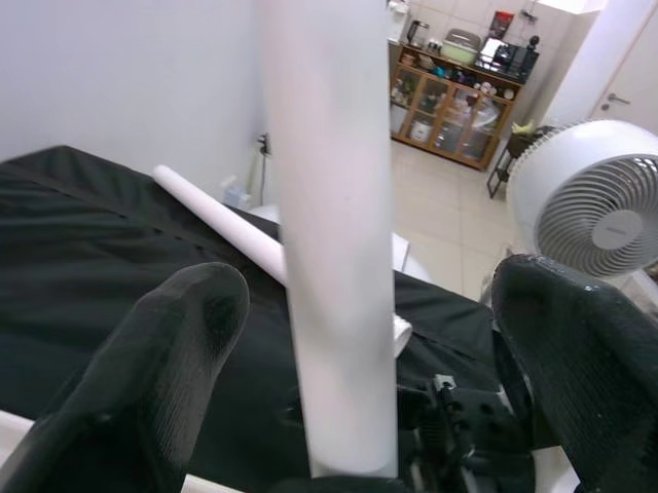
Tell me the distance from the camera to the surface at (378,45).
About 11.4cm

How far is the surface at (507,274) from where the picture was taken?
About 9.5cm

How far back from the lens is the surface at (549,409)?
About 7.9cm

